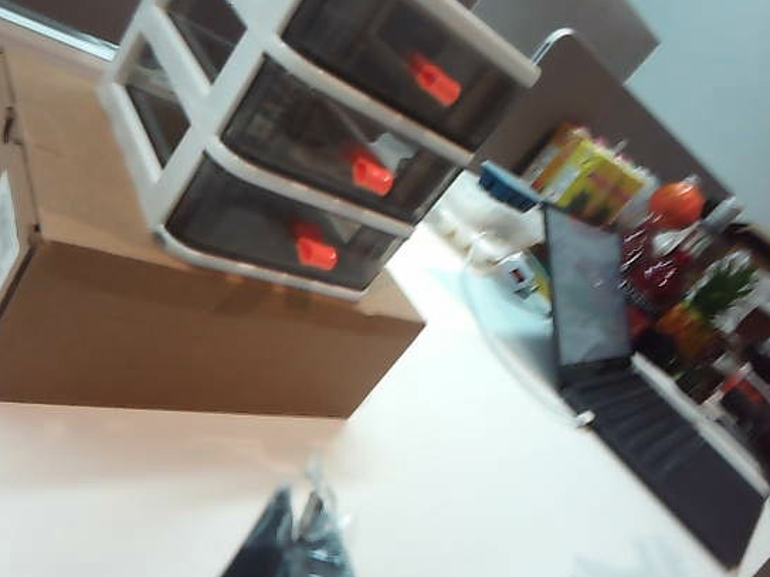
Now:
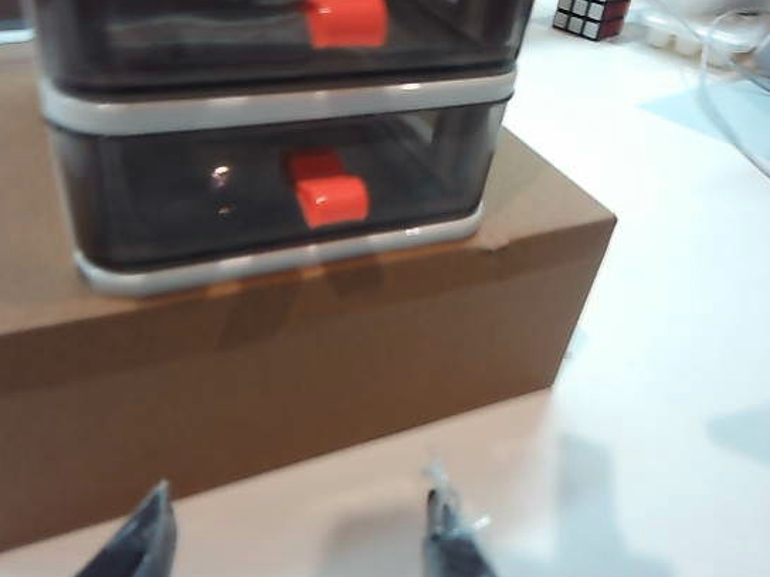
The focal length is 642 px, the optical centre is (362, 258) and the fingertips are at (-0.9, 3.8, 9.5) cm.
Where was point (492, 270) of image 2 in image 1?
[360, 326]
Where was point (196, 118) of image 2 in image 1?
[283, 188]
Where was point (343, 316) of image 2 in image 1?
[280, 321]
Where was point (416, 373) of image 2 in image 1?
[289, 375]
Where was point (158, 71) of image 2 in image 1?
[272, 156]
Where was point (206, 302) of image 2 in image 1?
[223, 282]
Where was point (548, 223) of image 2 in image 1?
[394, 312]
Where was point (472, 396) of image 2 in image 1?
[306, 405]
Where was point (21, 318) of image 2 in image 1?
[127, 250]
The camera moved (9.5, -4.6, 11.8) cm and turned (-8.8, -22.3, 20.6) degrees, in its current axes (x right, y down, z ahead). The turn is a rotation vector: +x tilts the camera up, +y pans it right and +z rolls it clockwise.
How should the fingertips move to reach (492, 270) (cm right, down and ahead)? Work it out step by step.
Same point in image 1: (360, 326)
Lens distortion: small
Without the rotation = (360, 326) rotated by (8.8, 22.3, -20.6) degrees = (626, 178)
Shift in x = 626 − 492 = 134 px
Pixels from centre = 626 − 362 = 264 px
Depth = (focal length × move right − pixels from centre × move ahead) ÷ shift = (642 × 9.5 − 264 × 11.8) ÷ 134 = (6099 − 3115.2) ÷ 134 = 2983.8 ÷ 134 = 22.3 cm
Right of the camera = (x − centre x) × depth ÷ focal length = (492 − 362) × 22.3 ÷ 642 = 4.5 cm
Down from the camera = (y − centre y) × depth ÷ focal length = (270 − 258) × 22.3 ÷ 642 = 0.4 cm
From the fingertips = (right, down, depth) − fingertips = (4.5, 0.4, 22.3) − (-0.9, 3.8, 9.5) = (5.4, -3.4, 12.8) cm
Between the fingers? no
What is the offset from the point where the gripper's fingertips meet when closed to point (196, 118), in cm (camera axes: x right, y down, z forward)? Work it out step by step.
Same point in image 1: (283, 188)
Lens distortion: small
Without the rotation = (283, 188) rotated by (8.8, 22.3, -20.6) degrees = (494, 72)
Shift in x = 494 − 196 = 298 px
Pixels from centre = 494 − 362 = 132 px
Depth = (focal length × move right − pixels from centre × move ahead) ÷ shift = (642 × 9.5 − 132 × 11.8) ÷ 298 = (6099 − 1557.6) ÷ 298 = 4541.4 ÷ 298 = 15.2 cm
Right of the camera = (x − centre x) × depth ÷ focal length = (196 − 362) × 15.2 ÷ 642 = -3.9 cm
Down from the camera = (y − centre y) × depth ÷ focal length = (118 − 258) × 15.2 ÷ 642 = -3.3 cm
From the fingertips = (right, down, depth) − fingertips = (-3.9, -3.3, 15.2) − (-0.9, 3.8, 9.5) = (-3.0, -7.1, 5.7) cm
Between the fingers? no
